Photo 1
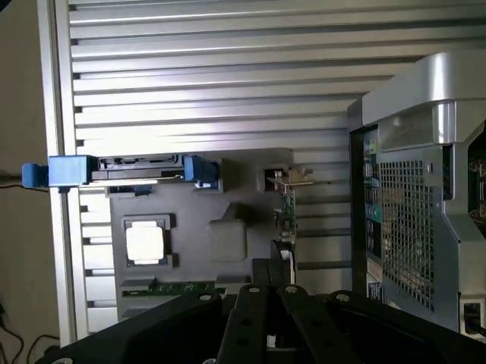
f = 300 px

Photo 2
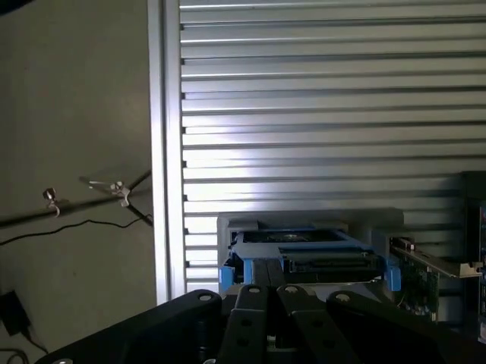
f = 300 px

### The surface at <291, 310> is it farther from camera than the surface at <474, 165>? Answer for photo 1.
no

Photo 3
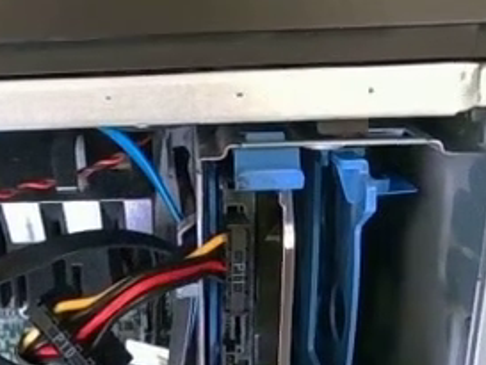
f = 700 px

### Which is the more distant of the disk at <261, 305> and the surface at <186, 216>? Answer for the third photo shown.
the surface at <186, 216>

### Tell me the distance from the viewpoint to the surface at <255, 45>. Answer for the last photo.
0.156m

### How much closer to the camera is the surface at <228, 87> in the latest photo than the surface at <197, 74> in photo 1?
0.193m

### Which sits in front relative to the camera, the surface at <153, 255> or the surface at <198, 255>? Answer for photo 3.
the surface at <198, 255>

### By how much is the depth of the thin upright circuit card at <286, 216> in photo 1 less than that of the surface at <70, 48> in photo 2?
0.954m

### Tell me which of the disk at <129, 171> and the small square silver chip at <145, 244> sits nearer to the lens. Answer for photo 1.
the disk

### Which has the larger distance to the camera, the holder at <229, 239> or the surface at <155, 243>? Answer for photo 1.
the surface at <155, 243>

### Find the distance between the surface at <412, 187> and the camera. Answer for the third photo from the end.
0.235m

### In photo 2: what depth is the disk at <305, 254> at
0.218m

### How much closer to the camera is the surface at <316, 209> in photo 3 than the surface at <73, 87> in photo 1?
0.137m

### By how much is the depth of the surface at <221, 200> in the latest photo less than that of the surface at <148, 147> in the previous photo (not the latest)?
1.042m

